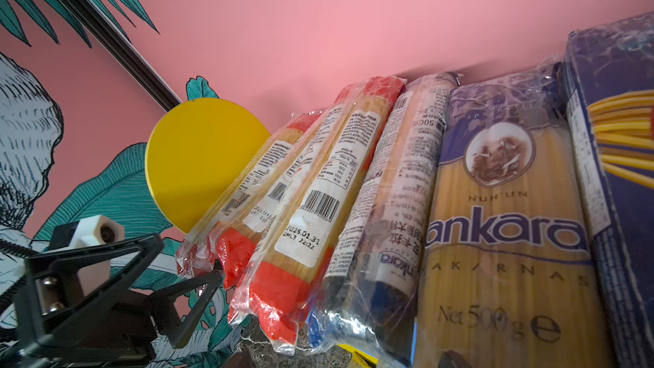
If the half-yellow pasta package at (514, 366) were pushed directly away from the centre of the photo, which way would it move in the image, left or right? Right.
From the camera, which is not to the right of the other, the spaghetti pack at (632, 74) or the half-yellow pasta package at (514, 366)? The half-yellow pasta package.
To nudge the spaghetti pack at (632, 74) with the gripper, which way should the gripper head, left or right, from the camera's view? Right.
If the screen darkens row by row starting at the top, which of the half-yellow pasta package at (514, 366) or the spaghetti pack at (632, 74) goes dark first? The spaghetti pack.
